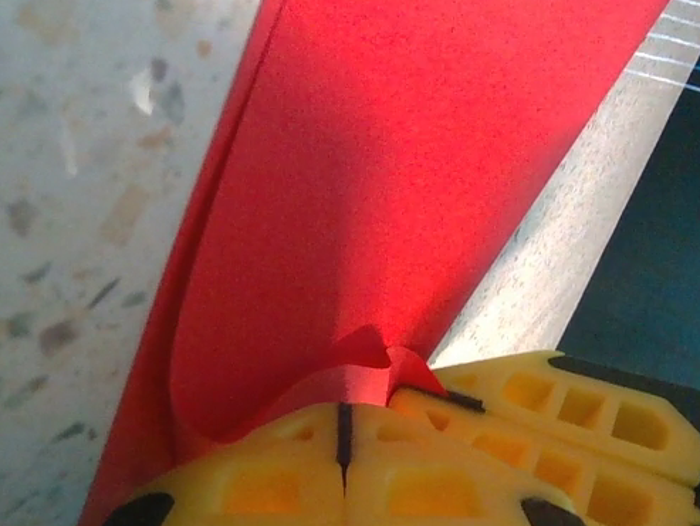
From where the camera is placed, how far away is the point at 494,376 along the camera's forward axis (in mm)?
135

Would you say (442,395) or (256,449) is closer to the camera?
(256,449)

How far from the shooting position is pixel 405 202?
89 millimetres

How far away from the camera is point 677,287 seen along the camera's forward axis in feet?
1.935

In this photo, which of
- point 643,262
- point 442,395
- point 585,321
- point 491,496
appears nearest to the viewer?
point 491,496

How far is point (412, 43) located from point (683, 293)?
0.628 meters

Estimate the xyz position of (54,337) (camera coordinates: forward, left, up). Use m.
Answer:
(0.046, 0.025, -0.006)

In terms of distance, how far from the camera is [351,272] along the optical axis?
3.35 inches

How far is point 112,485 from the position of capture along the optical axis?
6.2cm

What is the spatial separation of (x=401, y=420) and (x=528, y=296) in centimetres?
18.8

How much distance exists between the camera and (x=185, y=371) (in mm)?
63

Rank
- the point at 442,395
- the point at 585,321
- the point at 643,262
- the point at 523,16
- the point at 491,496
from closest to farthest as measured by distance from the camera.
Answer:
the point at 491,496, the point at 523,16, the point at 442,395, the point at 643,262, the point at 585,321

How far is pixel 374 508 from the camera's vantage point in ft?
0.203

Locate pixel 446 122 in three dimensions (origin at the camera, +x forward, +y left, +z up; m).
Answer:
(0.086, -0.015, 0.022)

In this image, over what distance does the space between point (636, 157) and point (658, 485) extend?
1.108ft

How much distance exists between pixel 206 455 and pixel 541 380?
8.7 cm

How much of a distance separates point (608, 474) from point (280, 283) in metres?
0.080

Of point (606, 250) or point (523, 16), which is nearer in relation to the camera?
point (523, 16)

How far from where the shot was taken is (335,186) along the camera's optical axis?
70 millimetres

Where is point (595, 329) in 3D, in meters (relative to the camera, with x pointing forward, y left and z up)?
(0.644, -0.282, -0.075)

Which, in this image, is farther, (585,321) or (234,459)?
(585,321)

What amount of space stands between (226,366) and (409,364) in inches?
2.54

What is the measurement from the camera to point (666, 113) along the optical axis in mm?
437
